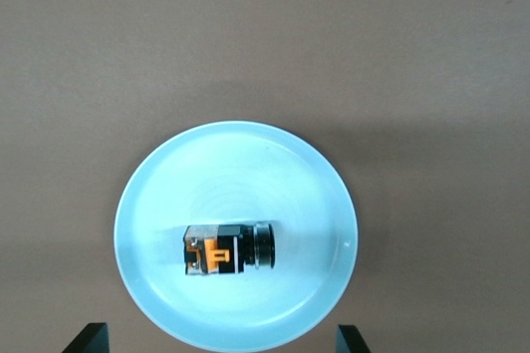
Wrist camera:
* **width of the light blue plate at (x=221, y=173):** 18.5 cm
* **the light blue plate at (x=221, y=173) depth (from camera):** 29.7 cm
